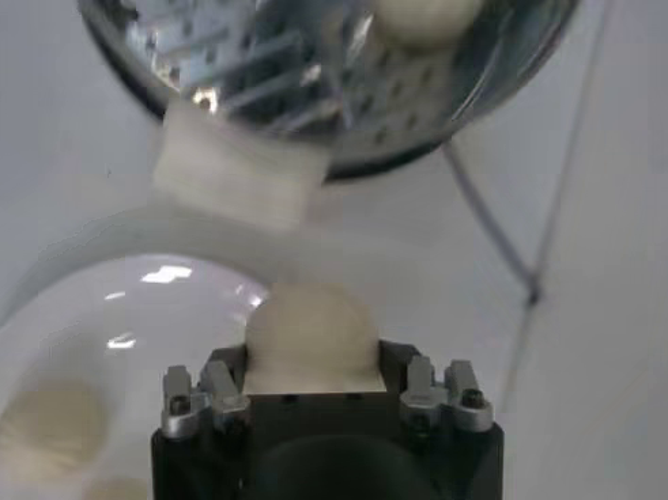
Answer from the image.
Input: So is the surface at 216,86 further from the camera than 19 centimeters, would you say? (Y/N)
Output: Y
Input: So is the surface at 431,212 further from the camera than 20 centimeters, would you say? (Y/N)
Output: Y
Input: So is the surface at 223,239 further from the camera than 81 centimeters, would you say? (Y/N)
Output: N
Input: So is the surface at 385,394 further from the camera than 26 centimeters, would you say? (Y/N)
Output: N
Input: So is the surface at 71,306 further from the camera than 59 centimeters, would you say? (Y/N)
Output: N
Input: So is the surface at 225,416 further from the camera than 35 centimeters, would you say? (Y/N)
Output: N
